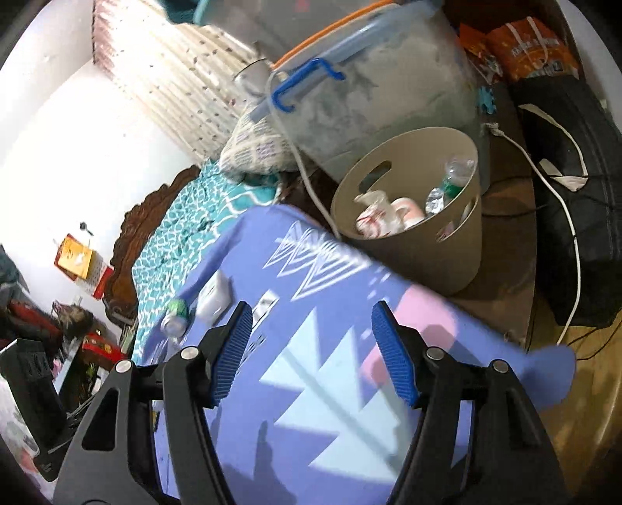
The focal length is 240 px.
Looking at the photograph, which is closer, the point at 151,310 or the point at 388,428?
the point at 388,428

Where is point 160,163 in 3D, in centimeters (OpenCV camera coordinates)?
(-152.9, -87.6, 197.1)

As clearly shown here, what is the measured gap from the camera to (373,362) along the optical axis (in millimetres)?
140

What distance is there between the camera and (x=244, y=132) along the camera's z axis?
609mm

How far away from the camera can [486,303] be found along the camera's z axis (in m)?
0.293

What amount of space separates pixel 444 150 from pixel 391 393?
1.033 feet

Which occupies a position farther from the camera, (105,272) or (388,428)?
(105,272)

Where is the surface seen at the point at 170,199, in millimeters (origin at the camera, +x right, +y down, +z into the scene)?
(-1367, -496, 2010)

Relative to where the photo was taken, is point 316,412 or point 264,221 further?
point 264,221

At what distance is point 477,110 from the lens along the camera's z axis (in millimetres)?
299

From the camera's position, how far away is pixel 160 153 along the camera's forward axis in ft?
6.432

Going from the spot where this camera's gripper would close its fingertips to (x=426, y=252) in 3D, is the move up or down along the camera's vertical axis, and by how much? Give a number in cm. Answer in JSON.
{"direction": "up", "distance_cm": 3.4}

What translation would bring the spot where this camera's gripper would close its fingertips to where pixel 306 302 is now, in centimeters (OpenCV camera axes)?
(-0.6, 1.3, 9.6)

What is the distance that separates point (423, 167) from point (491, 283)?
0.218 m

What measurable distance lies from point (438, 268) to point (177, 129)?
2487 millimetres

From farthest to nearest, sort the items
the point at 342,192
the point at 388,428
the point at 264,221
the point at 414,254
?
the point at 264,221
the point at 342,192
the point at 414,254
the point at 388,428

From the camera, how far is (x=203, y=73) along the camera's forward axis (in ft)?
3.678

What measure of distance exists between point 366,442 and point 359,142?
0.452 m

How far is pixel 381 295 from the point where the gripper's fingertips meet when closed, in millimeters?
62

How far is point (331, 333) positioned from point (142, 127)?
2.740 meters

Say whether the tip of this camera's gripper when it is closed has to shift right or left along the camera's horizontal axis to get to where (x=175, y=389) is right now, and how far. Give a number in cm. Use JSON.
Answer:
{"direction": "left", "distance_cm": 4.1}

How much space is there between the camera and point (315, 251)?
0.864 feet

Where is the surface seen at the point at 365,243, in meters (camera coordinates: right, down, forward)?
(0.058, -0.007, 0.251)

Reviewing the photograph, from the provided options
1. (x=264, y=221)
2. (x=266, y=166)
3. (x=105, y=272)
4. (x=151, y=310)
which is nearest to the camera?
(x=264, y=221)

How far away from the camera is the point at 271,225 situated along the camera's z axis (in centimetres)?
44.3

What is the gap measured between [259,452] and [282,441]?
3.0 centimetres

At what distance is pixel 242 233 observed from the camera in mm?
540
